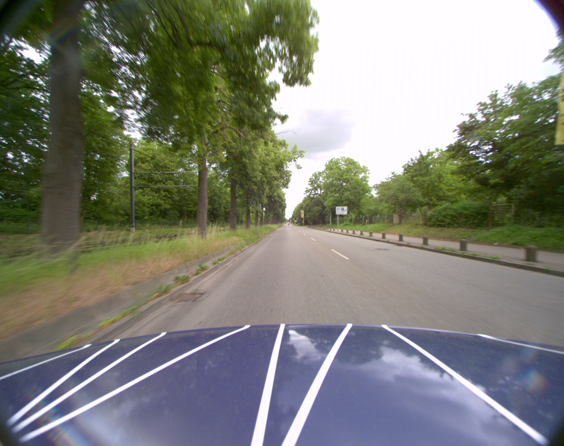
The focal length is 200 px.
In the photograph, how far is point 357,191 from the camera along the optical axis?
44.3 metres

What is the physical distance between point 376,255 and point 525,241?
7644 millimetres

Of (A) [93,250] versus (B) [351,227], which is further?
(B) [351,227]

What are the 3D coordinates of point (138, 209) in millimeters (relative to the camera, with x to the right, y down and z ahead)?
(-18239, -2000, 25069)

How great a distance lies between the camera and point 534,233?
10.1 metres

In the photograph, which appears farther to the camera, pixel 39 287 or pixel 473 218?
pixel 473 218

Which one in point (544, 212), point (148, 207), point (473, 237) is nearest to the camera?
point (544, 212)

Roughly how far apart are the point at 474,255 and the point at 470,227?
8.07 metres

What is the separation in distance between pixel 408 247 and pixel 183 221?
1427 inches

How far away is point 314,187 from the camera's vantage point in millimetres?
64400

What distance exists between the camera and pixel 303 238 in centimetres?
1999

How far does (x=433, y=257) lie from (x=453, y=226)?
9.00 m

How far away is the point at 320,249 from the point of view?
1171cm

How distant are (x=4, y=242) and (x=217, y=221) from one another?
42.7 m

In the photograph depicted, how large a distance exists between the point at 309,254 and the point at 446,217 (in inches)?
521

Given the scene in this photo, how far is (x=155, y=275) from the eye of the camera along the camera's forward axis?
4.69 metres

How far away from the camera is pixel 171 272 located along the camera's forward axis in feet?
17.3

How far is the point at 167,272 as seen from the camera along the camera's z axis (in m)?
5.11

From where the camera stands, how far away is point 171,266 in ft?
18.0

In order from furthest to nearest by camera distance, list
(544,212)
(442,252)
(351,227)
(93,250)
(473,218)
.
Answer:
(351,227), (473,218), (544,212), (442,252), (93,250)

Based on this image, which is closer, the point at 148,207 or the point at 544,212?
the point at 544,212

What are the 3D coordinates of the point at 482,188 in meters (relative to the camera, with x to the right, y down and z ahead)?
(16.05, -2.95, 15.94)

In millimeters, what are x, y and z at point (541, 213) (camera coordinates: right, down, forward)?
(13614, -641, 10443)
